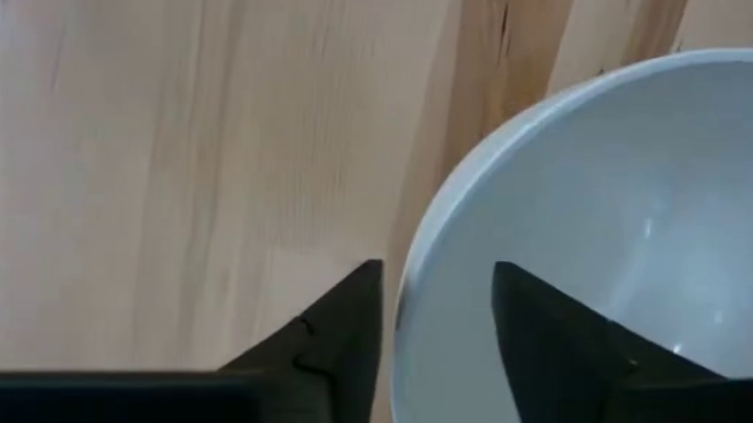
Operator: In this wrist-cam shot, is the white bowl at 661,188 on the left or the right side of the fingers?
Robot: right
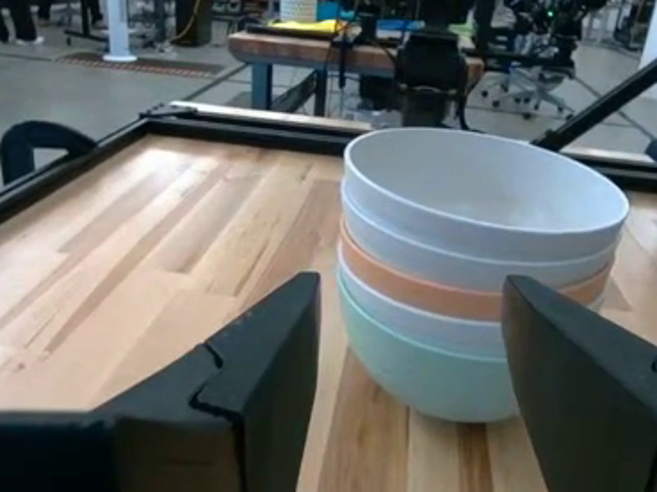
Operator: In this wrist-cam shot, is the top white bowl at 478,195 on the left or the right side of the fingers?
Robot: right
